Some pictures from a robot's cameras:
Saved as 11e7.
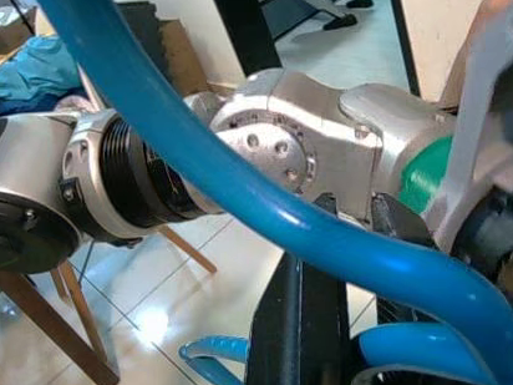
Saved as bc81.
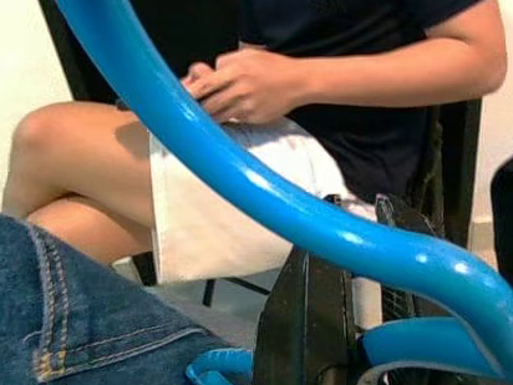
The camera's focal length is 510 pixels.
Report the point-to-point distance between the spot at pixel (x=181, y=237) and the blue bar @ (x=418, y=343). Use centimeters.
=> 60
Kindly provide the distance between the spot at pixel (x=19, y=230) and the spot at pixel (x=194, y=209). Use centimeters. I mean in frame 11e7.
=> 8
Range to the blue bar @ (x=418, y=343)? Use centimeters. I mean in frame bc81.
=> 6
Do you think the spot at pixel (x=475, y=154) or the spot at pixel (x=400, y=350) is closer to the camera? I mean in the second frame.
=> spot at pixel (x=400, y=350)
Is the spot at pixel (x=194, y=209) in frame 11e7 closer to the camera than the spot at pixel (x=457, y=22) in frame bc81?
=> yes
